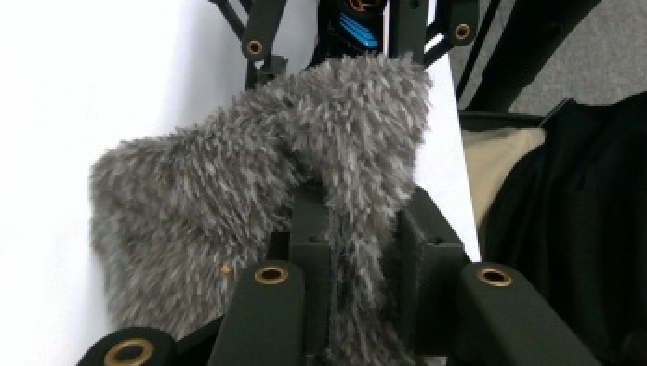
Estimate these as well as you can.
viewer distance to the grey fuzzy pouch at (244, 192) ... 4 inches
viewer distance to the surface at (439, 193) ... 8 inches
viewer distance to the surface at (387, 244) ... 3 inches
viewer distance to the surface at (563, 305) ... 10 inches
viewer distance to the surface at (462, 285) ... 3 inches
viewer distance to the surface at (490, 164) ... 13 inches
